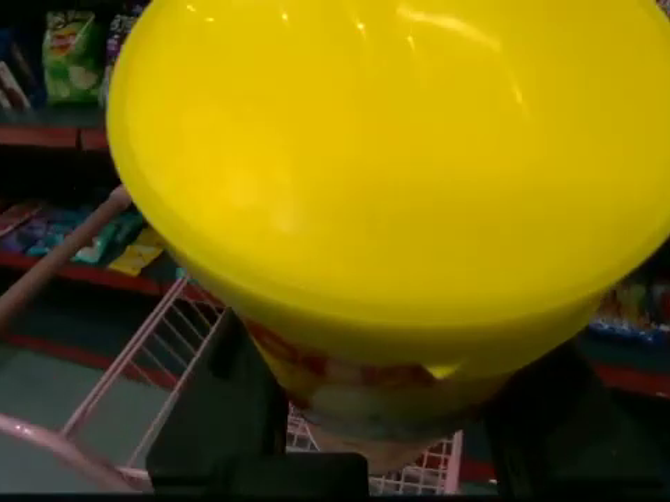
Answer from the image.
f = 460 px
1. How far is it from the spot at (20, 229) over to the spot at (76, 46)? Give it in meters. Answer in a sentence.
In the real scene, the spot at (20, 229) and the spot at (76, 46) are separated by 0.65 m, point to point.
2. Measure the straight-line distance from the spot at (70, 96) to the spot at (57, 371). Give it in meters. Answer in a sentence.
As the crow flies, the spot at (70, 96) to the spot at (57, 371) is 1.04 m.
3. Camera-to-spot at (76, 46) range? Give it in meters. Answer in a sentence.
Relative to the camera, the spot at (76, 46) sits at a depth of 0.92 m.
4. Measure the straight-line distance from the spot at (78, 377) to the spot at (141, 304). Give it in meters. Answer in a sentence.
The straight-line distance between the spot at (78, 377) and the spot at (141, 304) is 0.31 m.
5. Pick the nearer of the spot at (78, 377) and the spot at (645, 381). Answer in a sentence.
Of the two, the spot at (78, 377) and the spot at (645, 381), the one nearest the camera is the spot at (645, 381).
